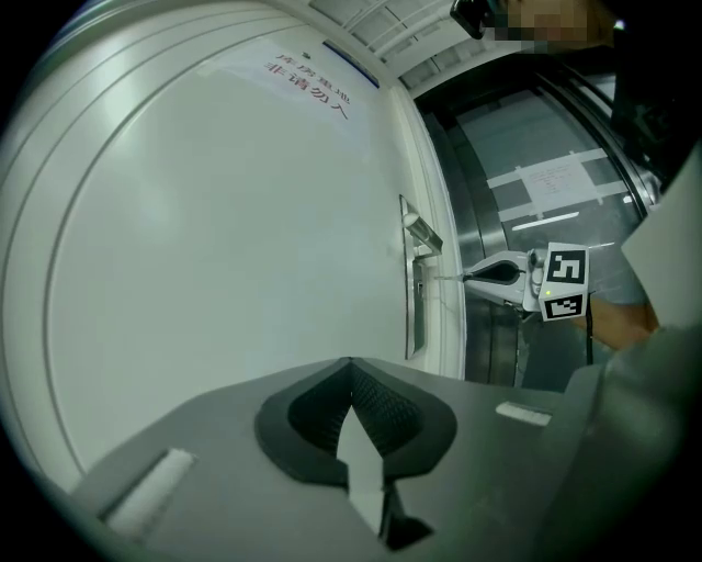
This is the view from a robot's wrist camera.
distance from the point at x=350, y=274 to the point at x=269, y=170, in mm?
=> 155
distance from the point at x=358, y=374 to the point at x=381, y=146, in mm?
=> 442
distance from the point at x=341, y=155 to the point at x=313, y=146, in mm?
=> 55
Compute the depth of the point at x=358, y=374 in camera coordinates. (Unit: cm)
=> 9.3
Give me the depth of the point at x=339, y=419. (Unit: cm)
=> 8.7
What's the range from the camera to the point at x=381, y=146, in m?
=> 0.327
